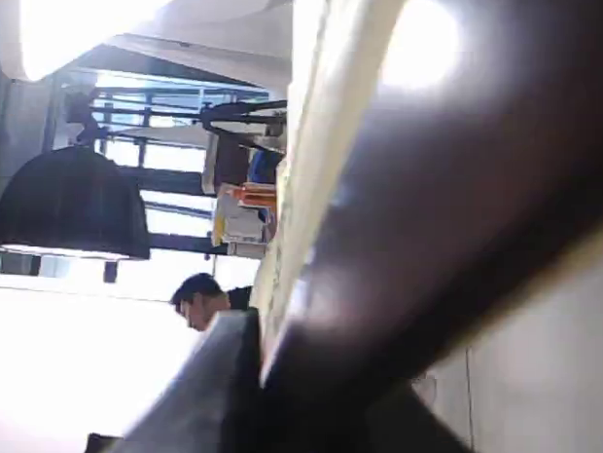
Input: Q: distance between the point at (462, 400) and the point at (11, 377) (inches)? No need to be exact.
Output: 144 in.
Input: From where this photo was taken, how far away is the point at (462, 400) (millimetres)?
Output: 942 mm.
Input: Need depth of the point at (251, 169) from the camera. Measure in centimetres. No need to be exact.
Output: 351 cm.
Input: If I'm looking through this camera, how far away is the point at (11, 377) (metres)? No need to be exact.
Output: 4.22 m.
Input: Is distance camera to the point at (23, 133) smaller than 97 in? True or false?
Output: False.
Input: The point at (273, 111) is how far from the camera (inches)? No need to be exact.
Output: 127 in.
